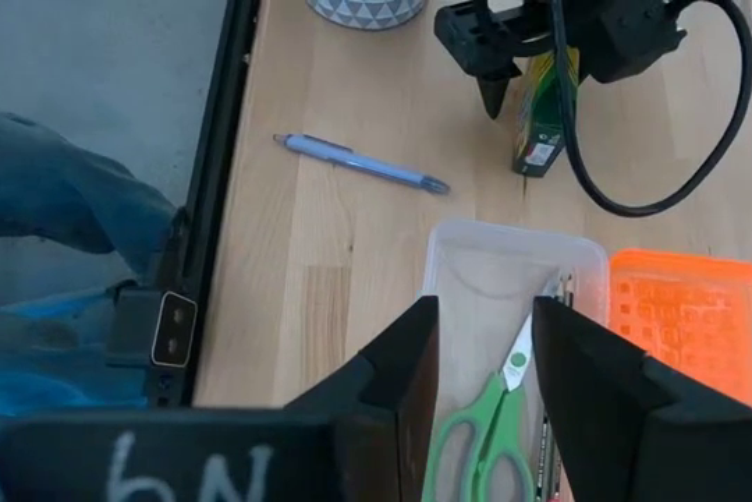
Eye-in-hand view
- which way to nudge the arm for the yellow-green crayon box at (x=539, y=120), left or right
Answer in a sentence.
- With respect to the fingers, the yellow-green crayon box at (x=539, y=120) is located on the right.
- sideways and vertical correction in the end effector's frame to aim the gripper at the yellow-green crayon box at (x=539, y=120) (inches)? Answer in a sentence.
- To line the gripper up with the yellow-green crayon box at (x=539, y=120) in its own frame, it should move 2.5 in right and 1.2 in up.
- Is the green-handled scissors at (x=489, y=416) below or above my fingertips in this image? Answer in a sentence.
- The green-handled scissors at (x=489, y=416) appears below the fingertips in the image.
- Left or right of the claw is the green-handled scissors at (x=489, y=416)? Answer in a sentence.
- Measured against the claw, the green-handled scissors at (x=489, y=416) lies right.
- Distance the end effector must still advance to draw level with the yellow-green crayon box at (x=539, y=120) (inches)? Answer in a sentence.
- In the gripper's forward direction, the gap from the tips to the yellow-green crayon box at (x=539, y=120) measures 9.7 in.
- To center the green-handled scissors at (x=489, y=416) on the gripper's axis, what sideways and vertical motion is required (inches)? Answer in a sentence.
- Aligning the claw with the green-handled scissors at (x=489, y=416) in the gripper frame takes 1.0 in right and 6.3 in down.
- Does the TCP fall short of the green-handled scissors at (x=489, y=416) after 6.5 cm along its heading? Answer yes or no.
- Yes.
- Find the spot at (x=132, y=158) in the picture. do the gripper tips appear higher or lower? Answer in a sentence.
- The gripper tips are lower in the picture.
